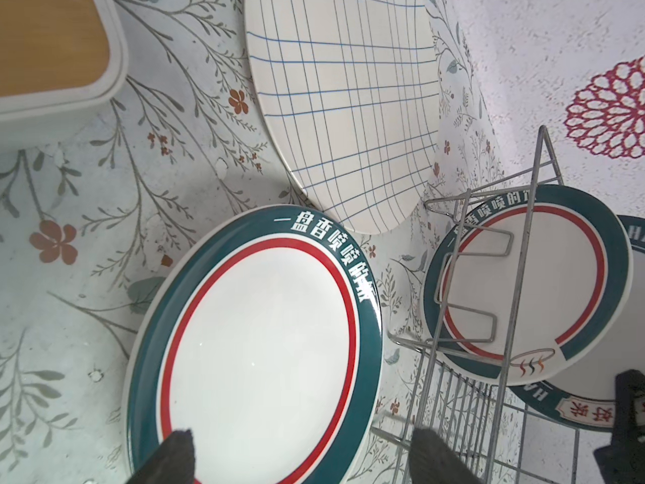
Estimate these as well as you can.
**I need to know if point <5, 81> is closer than 6 centimetres to the camera. Reply YES or NO.**
NO

**the depth at point <404, 398> (cm)? Tell me briefly.**
The estimated depth of point <404, 398> from the camera is 37.0 centimetres.

**What depth does the camera see point <474, 103> at (cm)? Tell me briefly.**
Seen from the camera, point <474, 103> lies at a depth of 49.9 centimetres.

**Range to point <268, 453> (cm)? Tell me briefly.**
Point <268, 453> is at a depth of 21.8 centimetres.

**Say how far point <235, 93> is from point <238, 27>. Use cm. Tell me briefly.**
The direct distance between point <235, 93> and point <238, 27> works out to 3.9 centimetres.

**Camera-to-point <220, 472> range (cm)? Tell me briefly.**
Looking through the camera, point <220, 472> is about 18.8 centimetres away.

